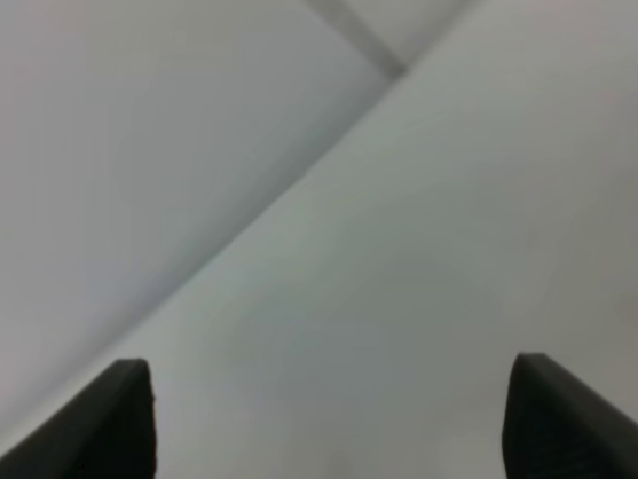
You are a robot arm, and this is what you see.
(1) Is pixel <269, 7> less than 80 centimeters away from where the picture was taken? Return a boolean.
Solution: True
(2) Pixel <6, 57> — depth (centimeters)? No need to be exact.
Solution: 39 centimeters
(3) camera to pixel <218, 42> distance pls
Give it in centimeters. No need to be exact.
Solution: 42 centimeters
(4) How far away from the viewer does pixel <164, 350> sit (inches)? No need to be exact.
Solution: 18 inches
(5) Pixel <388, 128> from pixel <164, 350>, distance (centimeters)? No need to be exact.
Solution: 21 centimeters
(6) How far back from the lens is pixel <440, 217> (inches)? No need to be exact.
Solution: 13 inches
